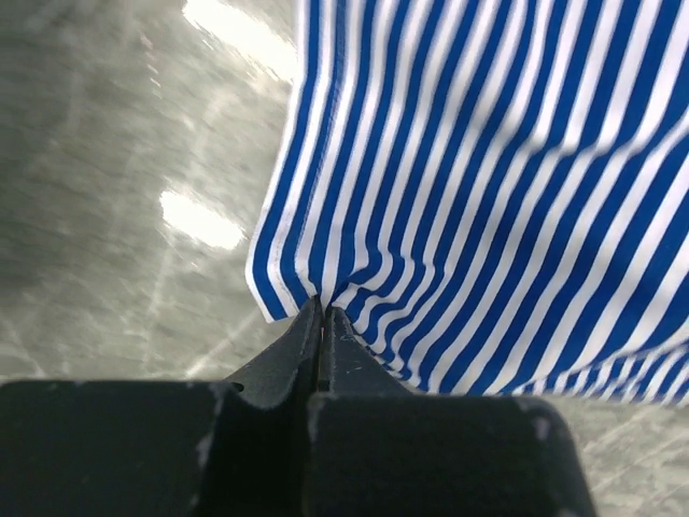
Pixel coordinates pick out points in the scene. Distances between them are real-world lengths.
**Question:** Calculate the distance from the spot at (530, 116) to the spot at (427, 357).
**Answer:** 11.2 cm.

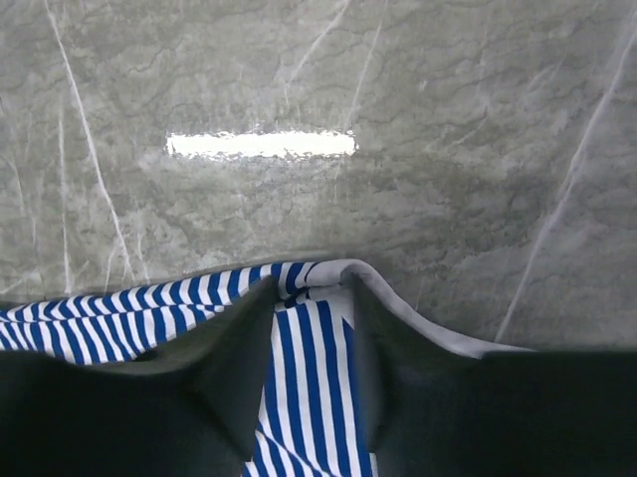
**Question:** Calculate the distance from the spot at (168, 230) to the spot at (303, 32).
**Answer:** 9.8 cm.

